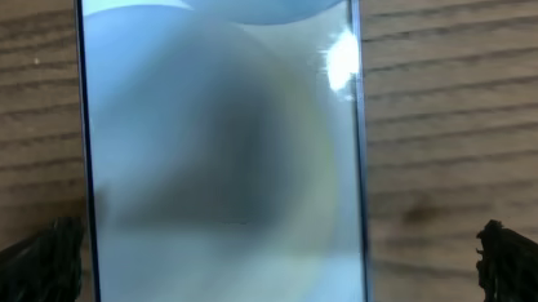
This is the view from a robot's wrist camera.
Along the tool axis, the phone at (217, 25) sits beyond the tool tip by 5 centimeters.
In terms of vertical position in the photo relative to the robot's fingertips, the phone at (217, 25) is further up.
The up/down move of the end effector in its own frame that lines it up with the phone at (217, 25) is 4 centimeters up.
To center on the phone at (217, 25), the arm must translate left.
